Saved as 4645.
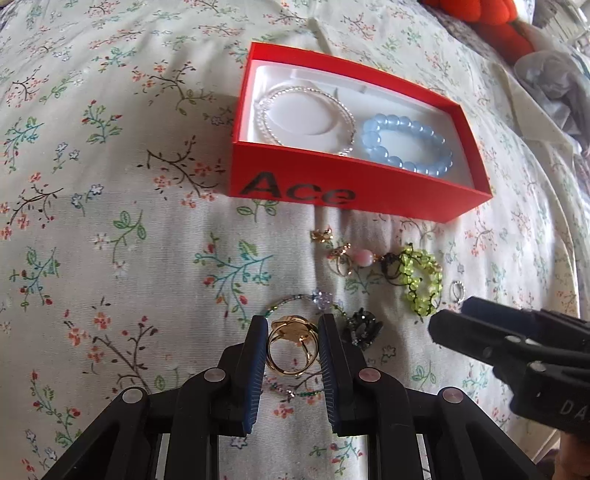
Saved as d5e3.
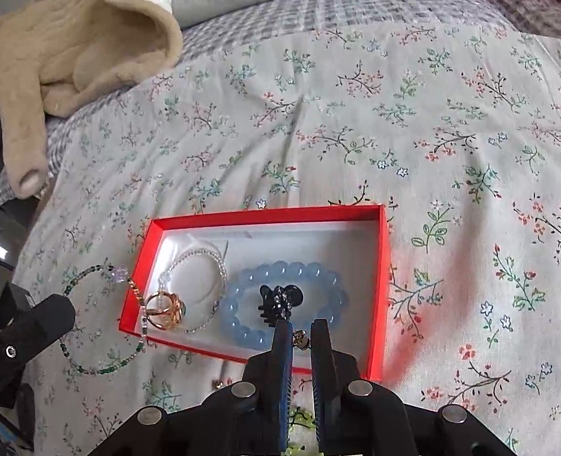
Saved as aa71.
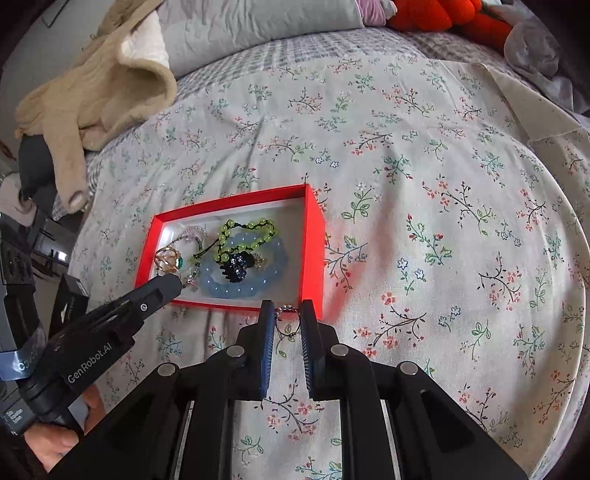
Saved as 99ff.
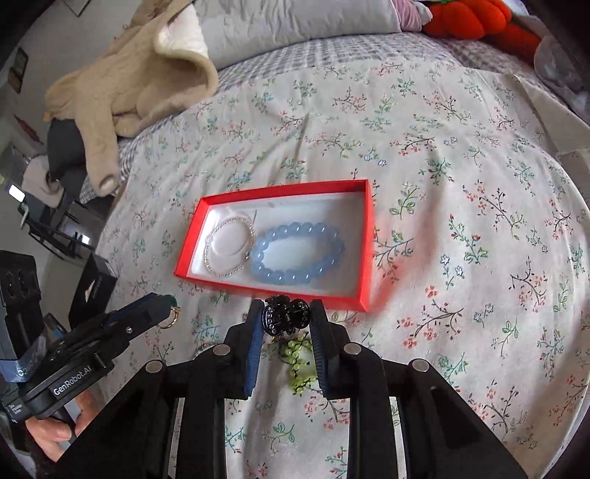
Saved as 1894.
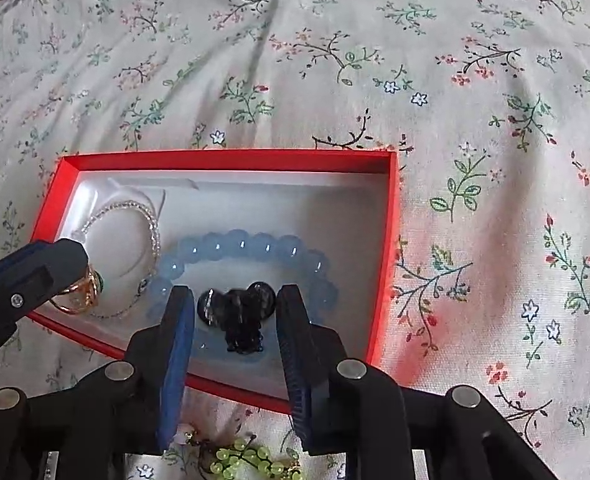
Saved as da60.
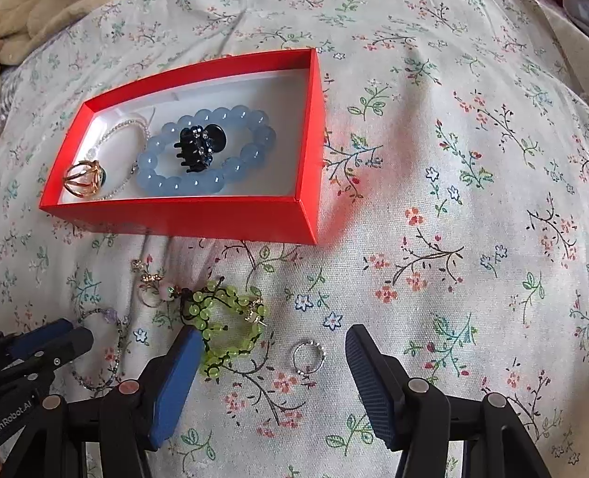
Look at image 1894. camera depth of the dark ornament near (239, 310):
12 cm
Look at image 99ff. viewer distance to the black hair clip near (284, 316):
12 cm
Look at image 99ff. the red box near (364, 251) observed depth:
14 cm
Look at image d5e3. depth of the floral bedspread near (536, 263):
16 cm
